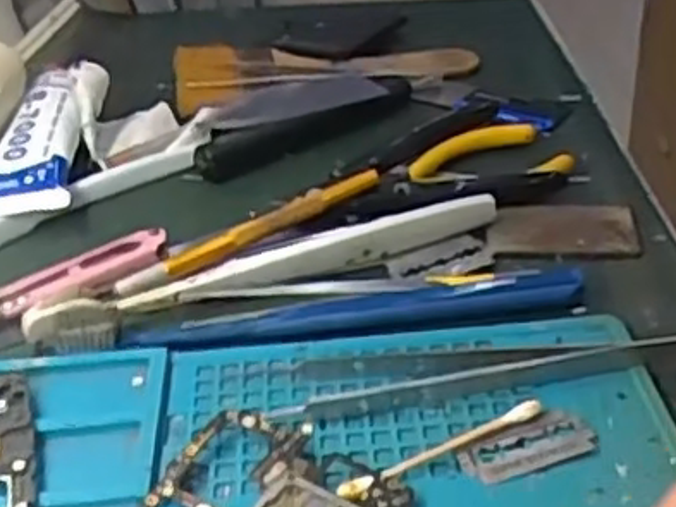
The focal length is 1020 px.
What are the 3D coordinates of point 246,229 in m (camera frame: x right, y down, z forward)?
(-0.035, -0.009, 0.400)

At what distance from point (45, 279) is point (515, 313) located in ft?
0.571

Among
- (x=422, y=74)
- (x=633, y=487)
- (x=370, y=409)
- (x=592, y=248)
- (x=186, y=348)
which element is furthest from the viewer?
(x=422, y=74)

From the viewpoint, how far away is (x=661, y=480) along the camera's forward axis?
0.972 ft

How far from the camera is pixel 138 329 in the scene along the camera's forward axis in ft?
1.207

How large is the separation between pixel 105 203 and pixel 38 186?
3.3 centimetres

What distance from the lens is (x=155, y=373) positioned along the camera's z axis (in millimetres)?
346

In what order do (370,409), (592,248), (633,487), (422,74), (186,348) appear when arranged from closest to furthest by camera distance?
(633,487) → (370,409) → (186,348) → (592,248) → (422,74)

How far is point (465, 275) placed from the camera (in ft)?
1.266

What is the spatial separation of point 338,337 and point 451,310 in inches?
1.64

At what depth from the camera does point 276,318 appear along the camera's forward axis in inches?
14.38

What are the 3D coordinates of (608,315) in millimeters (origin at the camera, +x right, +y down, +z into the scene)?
(96, 22, 360)

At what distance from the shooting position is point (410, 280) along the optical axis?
386 millimetres

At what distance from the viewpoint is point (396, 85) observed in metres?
0.522

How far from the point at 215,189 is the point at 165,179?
23mm

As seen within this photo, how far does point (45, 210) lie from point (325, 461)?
18.1 centimetres

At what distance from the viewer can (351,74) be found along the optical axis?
1.735 ft

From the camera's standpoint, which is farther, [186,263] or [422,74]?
[422,74]

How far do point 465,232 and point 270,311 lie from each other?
0.297 ft

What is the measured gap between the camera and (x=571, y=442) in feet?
1.008

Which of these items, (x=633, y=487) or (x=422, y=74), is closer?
(x=633, y=487)

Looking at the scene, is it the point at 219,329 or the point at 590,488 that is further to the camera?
the point at 219,329

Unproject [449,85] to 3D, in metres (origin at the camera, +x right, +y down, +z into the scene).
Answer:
(0.059, -0.089, 0.535)
